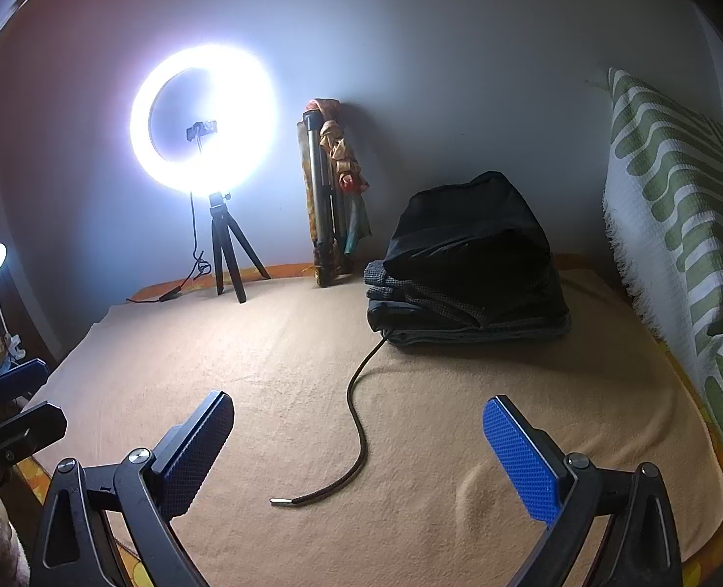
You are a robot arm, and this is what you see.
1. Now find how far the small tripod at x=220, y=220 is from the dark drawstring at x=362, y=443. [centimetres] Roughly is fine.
47
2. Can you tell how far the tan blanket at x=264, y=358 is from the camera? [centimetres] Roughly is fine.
36
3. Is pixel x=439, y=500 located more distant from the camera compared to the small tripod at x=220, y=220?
No.
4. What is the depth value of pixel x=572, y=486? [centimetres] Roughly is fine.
5
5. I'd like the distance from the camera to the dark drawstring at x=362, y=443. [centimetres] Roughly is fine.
26
